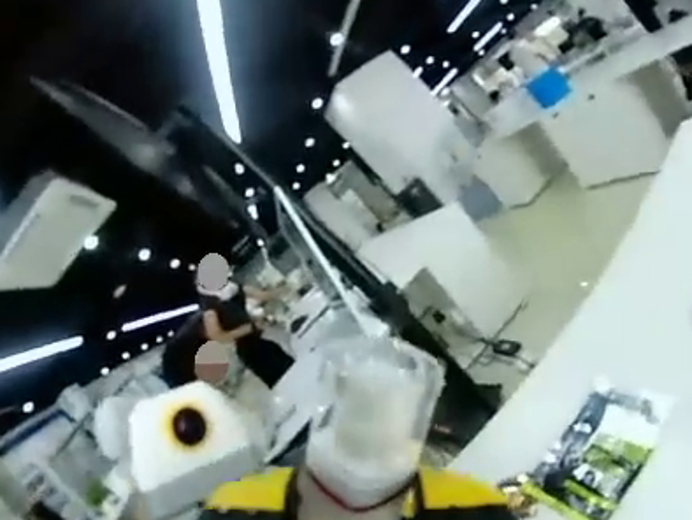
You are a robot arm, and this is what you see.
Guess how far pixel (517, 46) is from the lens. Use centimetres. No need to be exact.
~390 cm.

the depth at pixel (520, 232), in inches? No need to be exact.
~115 in.

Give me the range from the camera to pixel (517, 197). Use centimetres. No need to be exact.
~336 cm.

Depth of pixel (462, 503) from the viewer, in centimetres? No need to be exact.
~8 cm.

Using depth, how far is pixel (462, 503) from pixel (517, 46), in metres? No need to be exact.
~5.31 m.

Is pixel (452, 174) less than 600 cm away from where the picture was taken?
Yes.

